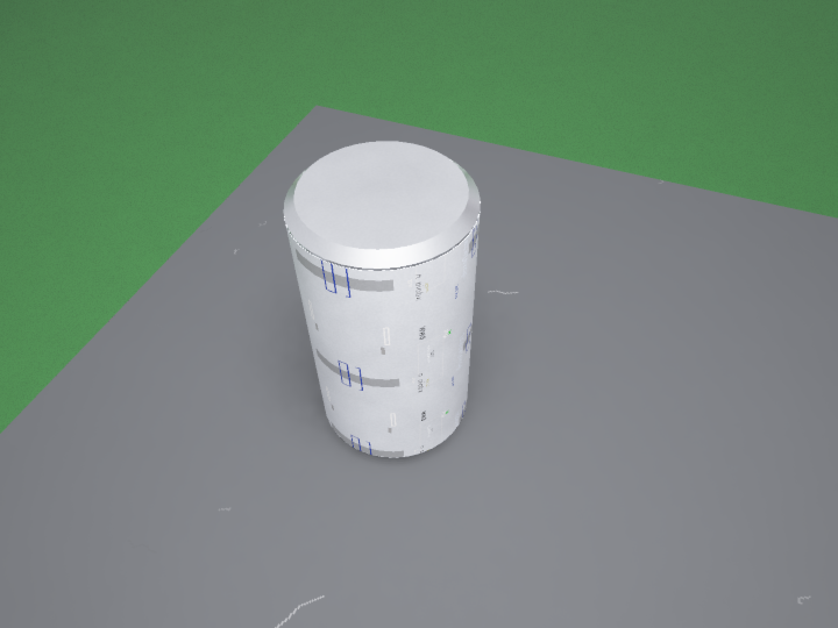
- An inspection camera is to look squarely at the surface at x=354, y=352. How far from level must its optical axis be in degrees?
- ~0°
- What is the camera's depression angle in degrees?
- ~48°
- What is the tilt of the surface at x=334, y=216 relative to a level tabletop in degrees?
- ~0°
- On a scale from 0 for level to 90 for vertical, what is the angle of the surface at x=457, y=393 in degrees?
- ~90°
